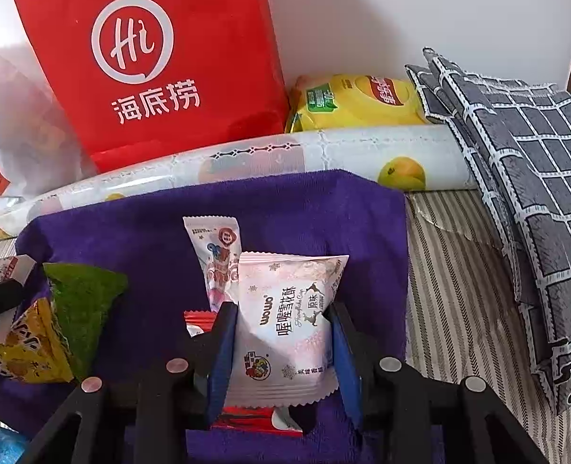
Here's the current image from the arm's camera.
How far from the camera would you say point [476, 78] is in cm? Answer: 22.7 cm.
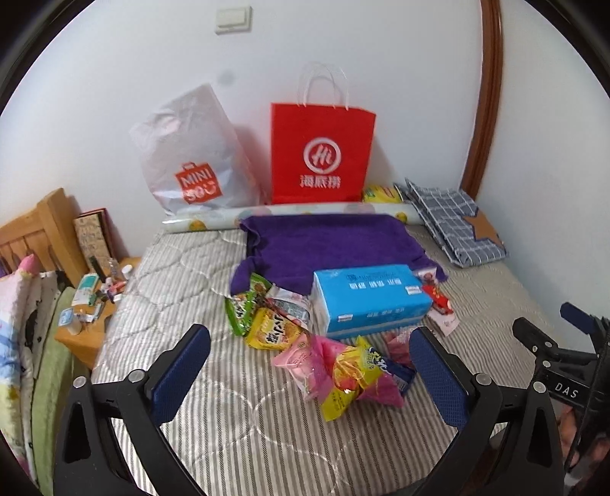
How far from the camera would you say point [217, 445] is in cm? Answer: 17.7 cm.
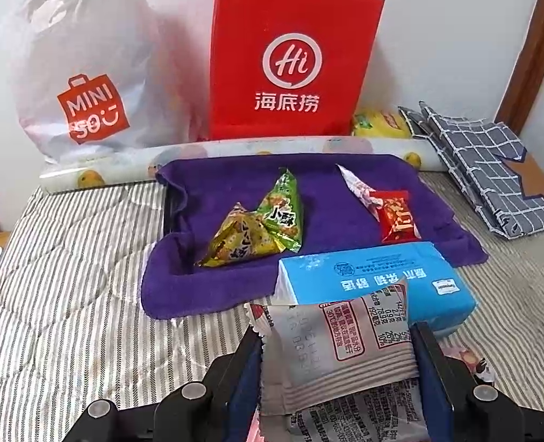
How far from the camera would you say point [408, 106] is in cm? Answer: 63.3 cm.
